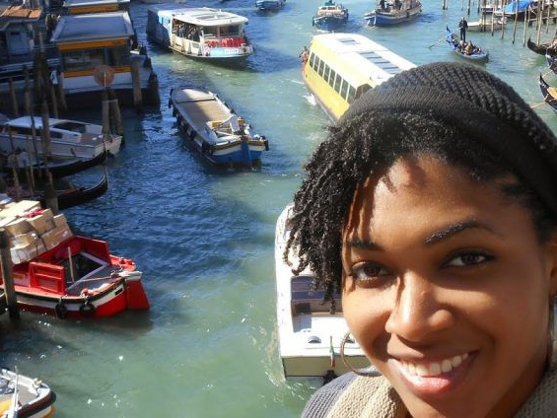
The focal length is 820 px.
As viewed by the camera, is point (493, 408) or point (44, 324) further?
point (44, 324)

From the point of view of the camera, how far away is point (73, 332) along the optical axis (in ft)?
40.7

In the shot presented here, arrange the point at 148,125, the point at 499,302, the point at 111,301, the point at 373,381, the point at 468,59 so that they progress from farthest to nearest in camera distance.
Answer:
the point at 468,59
the point at 148,125
the point at 111,301
the point at 373,381
the point at 499,302

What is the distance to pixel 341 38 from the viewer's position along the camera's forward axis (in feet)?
85.8

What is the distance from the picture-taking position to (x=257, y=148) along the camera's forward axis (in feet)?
67.4

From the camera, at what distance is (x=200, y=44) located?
3345 centimetres

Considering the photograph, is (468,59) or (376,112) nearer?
(376,112)

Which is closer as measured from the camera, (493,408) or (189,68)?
(493,408)

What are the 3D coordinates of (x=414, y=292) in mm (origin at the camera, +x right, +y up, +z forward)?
(212, -130, 1282)

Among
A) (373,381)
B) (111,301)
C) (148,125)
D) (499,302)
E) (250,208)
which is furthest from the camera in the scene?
(148,125)

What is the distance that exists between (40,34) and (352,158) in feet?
114

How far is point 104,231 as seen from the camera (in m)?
16.8

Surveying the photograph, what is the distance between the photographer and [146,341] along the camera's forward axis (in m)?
12.2

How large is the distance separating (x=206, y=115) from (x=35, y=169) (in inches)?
233

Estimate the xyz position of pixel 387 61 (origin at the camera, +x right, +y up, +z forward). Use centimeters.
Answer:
(301, 406, 2298)

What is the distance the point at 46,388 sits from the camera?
953 cm

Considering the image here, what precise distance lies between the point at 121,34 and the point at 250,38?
46.5 ft

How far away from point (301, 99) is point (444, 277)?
27037 mm

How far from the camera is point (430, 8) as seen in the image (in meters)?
52.0

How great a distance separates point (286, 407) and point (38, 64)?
19412 millimetres

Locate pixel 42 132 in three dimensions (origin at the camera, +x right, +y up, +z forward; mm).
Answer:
(-5762, 1867, 19970)

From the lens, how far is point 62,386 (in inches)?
434

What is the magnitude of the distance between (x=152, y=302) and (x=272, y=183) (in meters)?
6.71
